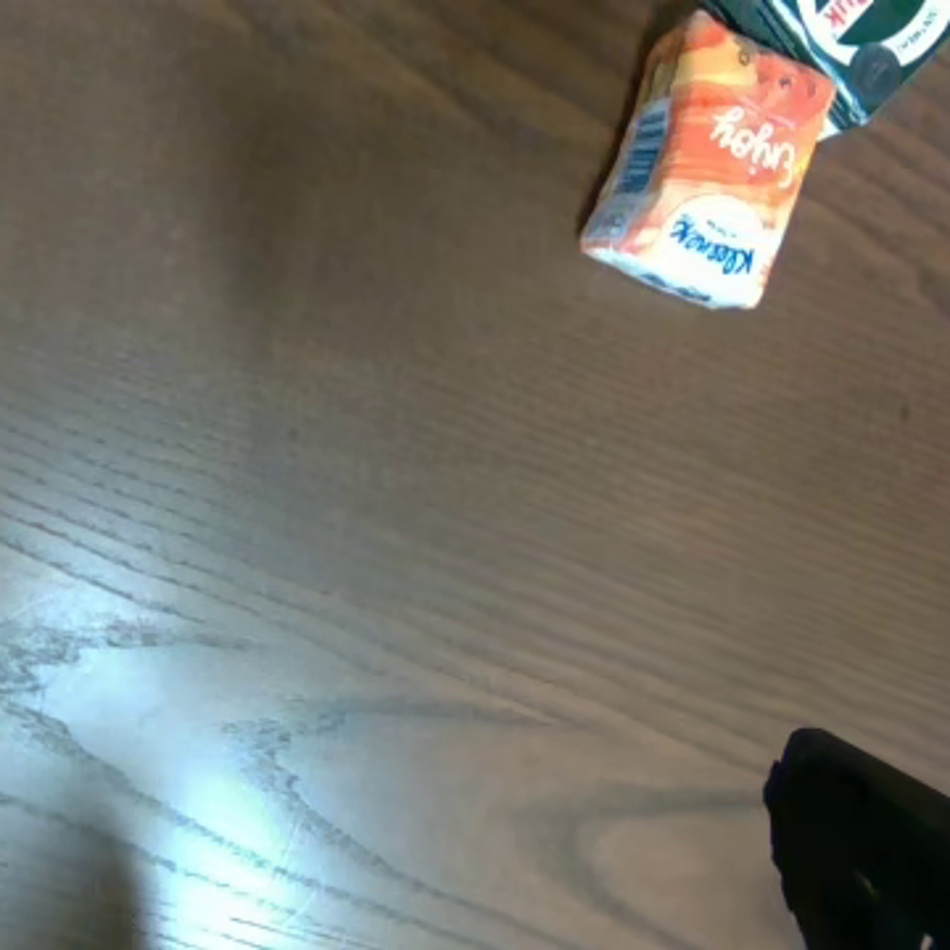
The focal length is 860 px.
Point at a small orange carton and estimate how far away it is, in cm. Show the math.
Location: (729, 114)
Endpoints: (628, 130), (795, 194)
Size in pixels = √((795 − 628)² + (194 − 130)²) = 179 px
Actual size ≈ 5.3 cm
Distance from the camera = focal length × actual size / size in pixels = 860 × 5.3 / 179 = 25.5 cm
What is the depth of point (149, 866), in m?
0.288
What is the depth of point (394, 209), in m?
0.271
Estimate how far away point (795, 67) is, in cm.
25.4
